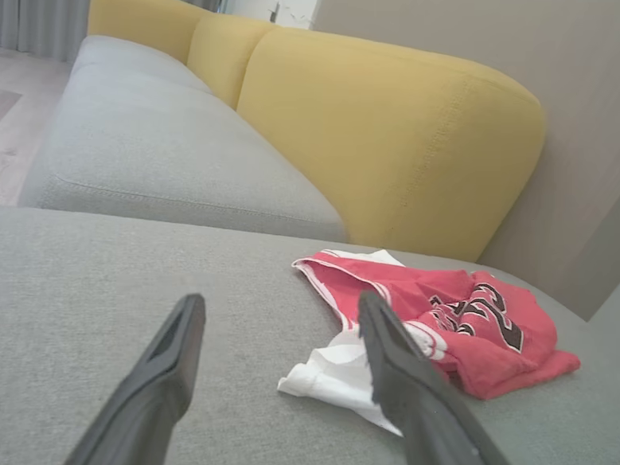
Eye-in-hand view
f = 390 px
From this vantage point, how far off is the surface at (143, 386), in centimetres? 6.9 centimetres.
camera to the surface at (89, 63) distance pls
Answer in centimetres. 140.5 centimetres.
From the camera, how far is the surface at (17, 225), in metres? 0.330 metres.
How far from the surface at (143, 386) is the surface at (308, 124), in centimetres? 106.2 centimetres.
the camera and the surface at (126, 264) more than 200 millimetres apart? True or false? True.
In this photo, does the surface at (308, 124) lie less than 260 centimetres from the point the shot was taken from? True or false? True.
